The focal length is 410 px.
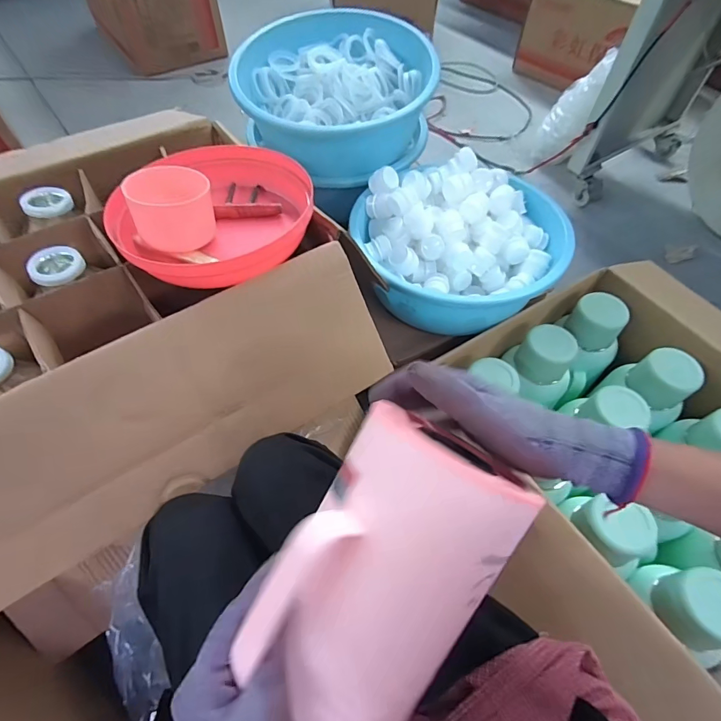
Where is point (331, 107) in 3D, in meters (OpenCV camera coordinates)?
(-0.055, -0.467, 0.805)

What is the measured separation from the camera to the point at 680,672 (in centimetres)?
41.0

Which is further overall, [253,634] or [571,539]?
[571,539]

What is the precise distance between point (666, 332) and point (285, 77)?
33.32 inches

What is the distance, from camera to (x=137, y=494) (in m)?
0.425

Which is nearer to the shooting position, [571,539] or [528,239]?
[571,539]

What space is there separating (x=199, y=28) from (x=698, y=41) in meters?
1.704

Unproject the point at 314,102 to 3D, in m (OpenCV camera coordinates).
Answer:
(-0.086, -0.476, 0.807)

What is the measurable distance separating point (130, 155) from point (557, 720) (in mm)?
826

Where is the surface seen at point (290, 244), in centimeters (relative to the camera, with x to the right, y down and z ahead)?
(-7.9, -12.8, 47.2)

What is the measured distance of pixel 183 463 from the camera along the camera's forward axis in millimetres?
432

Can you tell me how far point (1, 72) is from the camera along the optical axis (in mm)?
1755

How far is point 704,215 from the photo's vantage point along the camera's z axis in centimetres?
122.7

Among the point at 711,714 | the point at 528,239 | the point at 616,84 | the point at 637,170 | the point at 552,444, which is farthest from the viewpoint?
the point at 637,170

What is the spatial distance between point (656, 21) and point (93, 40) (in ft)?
7.423

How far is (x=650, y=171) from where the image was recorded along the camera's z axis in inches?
57.80

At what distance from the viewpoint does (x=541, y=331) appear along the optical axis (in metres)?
0.690

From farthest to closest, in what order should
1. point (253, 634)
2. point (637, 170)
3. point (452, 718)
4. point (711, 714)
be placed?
point (637, 170) → point (711, 714) → point (452, 718) → point (253, 634)

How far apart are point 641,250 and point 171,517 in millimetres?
1449

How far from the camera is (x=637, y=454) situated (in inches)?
9.84

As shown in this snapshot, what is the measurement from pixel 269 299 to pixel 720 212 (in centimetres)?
136.4

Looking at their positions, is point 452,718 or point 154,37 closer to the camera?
point 452,718

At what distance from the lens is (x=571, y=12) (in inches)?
60.02
